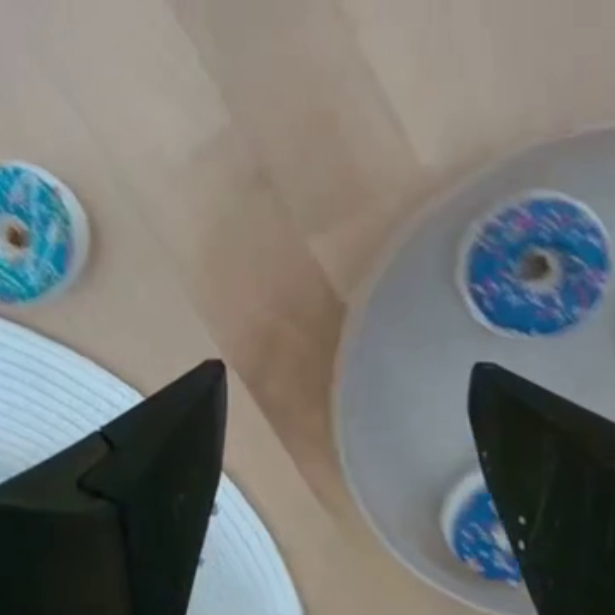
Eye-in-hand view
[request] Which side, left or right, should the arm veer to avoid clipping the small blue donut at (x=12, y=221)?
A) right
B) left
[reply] A
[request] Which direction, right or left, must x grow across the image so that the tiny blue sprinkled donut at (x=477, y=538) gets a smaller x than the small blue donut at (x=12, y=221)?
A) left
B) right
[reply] A
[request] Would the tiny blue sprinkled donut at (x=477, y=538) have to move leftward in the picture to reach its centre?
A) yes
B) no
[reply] A
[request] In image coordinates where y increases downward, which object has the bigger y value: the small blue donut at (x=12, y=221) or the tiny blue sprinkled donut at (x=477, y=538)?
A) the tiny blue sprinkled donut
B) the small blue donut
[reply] A
